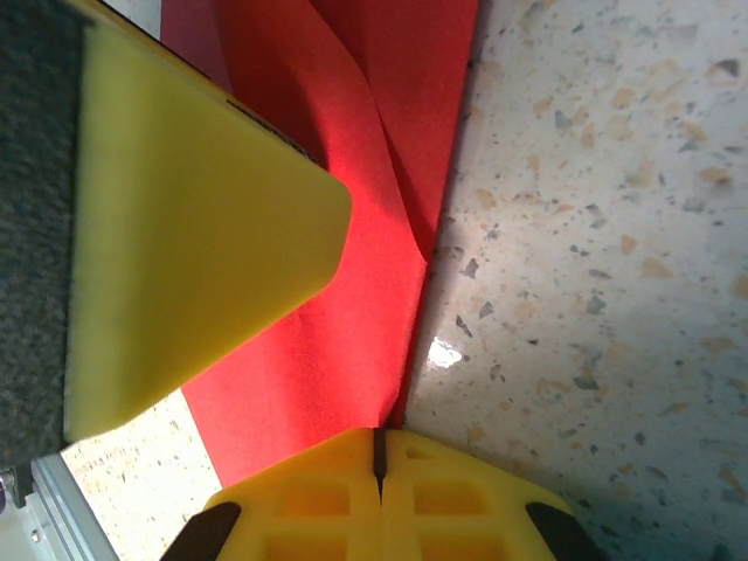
> Tell me the sideways offset of the red paper sheet seen at (359, 78) relative to the end effector.
0.4 cm left
> How far should the end effector advance along its axis to be level with the red paper sheet seen at (359, 78)?
1.9 cm
> Figure out if the end effector must move up or down in its own image frame to point at the red paper sheet seen at (359, 78).
up
